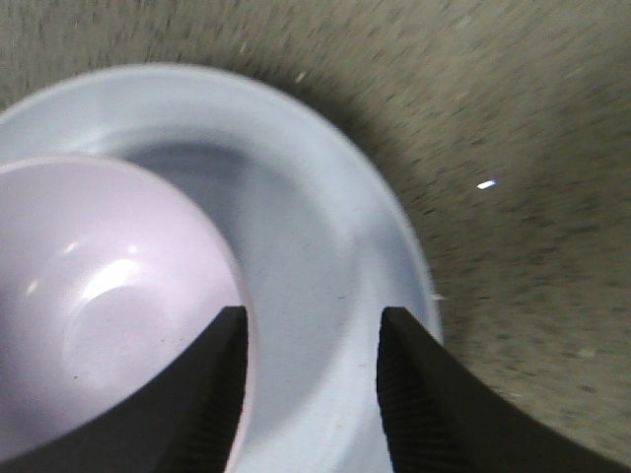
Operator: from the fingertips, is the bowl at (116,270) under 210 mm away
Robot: yes
